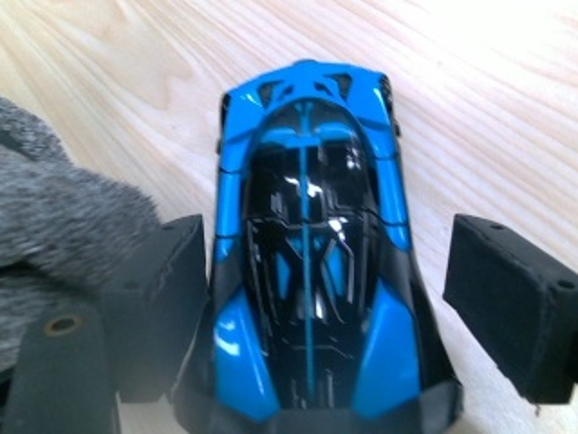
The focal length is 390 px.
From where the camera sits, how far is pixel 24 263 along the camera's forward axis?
0.107 m

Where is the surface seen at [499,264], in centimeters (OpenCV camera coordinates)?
(4.1, 0.9, 7.5)

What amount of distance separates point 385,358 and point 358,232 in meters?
0.034

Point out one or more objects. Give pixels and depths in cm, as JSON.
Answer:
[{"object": "toy car", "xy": [307, 225], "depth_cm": 11.1}]

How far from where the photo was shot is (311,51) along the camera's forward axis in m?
0.196

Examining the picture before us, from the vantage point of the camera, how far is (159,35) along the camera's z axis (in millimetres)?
222

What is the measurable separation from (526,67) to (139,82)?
185 millimetres

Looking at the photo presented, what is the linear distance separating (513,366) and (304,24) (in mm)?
191

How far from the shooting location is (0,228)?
0.329 ft

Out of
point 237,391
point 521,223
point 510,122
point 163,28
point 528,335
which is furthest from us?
point 163,28

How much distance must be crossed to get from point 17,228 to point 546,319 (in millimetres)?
121

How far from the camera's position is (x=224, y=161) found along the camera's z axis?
0.139m

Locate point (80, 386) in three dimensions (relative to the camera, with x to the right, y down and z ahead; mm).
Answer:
(-26, 21, 50)

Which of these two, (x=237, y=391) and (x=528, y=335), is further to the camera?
(x=237, y=391)

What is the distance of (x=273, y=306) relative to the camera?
10.6 cm

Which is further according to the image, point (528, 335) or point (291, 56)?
point (291, 56)

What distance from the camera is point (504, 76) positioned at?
169 millimetres

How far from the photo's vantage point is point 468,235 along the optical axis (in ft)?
0.276
